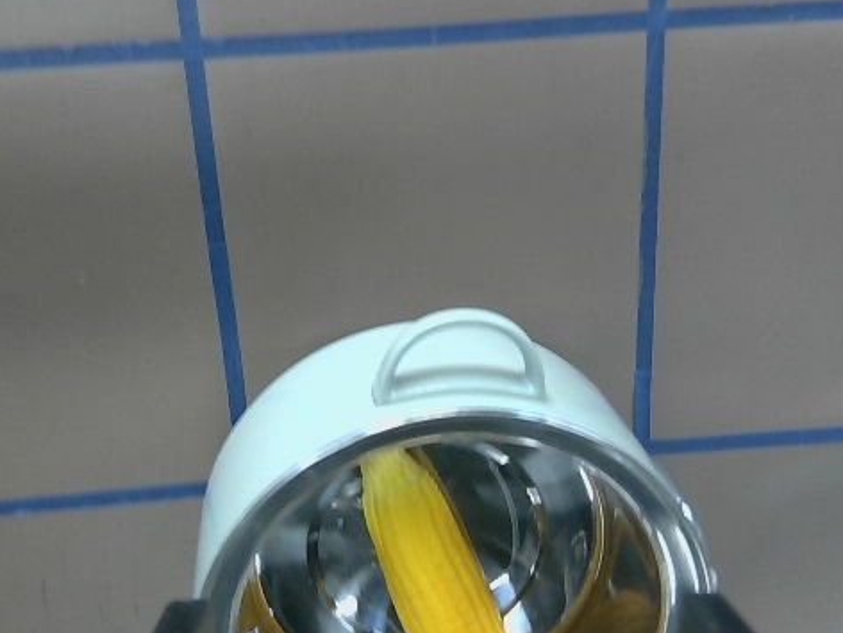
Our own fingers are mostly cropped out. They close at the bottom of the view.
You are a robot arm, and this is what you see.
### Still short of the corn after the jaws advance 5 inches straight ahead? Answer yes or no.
Yes.

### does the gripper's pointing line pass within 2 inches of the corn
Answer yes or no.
No.

